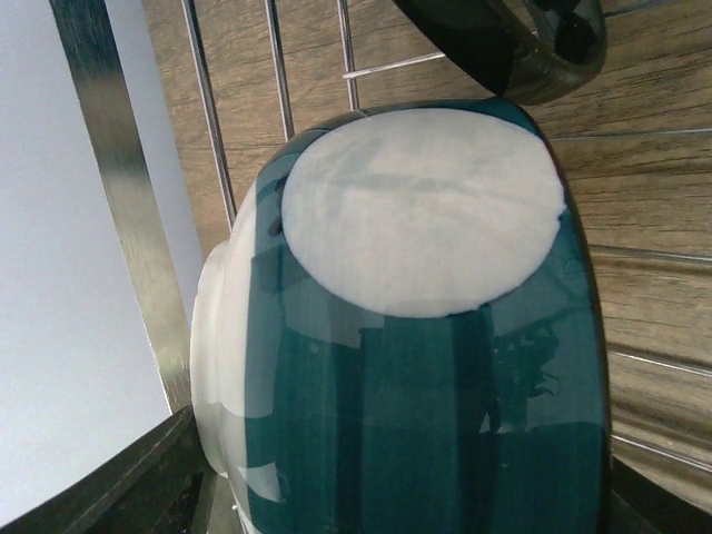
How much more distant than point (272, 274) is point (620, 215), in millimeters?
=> roughly 70mm
